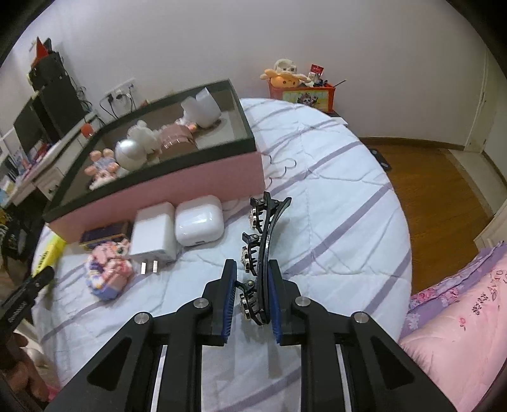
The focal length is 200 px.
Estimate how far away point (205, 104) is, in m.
0.245
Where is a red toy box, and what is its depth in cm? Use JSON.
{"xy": [303, 93], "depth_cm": 81.8}
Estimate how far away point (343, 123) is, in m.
0.829
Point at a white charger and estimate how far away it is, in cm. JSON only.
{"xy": [154, 234], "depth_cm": 14.9}
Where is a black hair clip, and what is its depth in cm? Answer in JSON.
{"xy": [265, 241], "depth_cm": 12.0}
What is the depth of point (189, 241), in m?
0.150
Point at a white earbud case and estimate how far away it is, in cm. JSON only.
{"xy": [200, 225], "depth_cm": 15.1}
